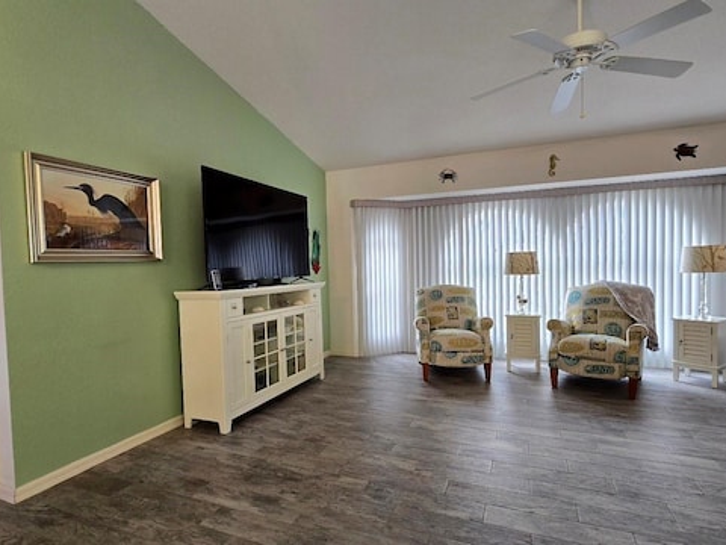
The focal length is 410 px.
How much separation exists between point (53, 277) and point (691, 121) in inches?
209

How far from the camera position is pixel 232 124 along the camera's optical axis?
3805 mm

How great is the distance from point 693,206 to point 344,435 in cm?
430

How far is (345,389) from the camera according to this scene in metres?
4.00

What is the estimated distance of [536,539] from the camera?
1.82m

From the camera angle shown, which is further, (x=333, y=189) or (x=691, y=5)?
(x=333, y=189)

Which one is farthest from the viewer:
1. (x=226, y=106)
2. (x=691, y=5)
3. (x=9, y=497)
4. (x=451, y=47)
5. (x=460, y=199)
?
(x=460, y=199)

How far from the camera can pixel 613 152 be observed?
165 inches

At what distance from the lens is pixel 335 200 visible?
17.7ft

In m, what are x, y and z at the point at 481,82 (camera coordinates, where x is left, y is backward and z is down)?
(-1.01, -3.48, -1.61)

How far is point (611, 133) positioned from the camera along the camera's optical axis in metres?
4.14

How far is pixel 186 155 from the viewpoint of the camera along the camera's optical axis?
3.31m

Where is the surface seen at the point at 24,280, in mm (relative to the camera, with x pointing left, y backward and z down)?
(1859, -2242, 45)

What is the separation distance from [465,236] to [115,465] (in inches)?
168

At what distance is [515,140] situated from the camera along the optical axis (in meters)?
4.37

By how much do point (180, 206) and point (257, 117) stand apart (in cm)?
144

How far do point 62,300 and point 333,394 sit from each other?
2.30m

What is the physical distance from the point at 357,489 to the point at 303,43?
124 inches

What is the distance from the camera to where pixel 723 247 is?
12.4 ft

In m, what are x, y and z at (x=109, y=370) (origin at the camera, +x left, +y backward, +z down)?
(1.67, -2.69, 0.64)

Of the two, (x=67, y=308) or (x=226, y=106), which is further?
(x=226, y=106)

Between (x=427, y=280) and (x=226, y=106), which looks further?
(x=427, y=280)

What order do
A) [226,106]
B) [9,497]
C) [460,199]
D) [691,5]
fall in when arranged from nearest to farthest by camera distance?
1. [691,5]
2. [9,497]
3. [226,106]
4. [460,199]
